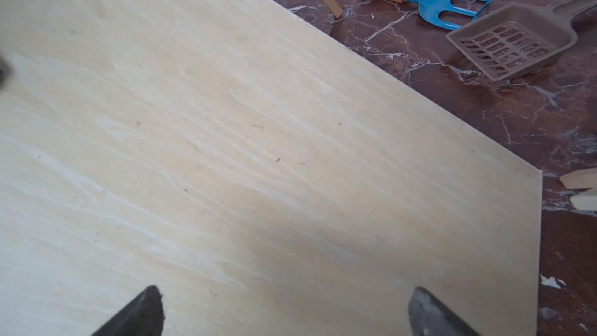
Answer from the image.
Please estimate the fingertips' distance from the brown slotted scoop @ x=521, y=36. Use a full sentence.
The distance from the fingertips to the brown slotted scoop @ x=521, y=36 is 40.6 cm.
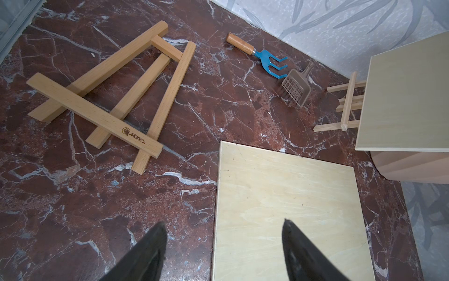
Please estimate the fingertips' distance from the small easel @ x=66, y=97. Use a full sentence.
The distance from the fingertips to the small easel @ x=66, y=97 is 27.7 cm.
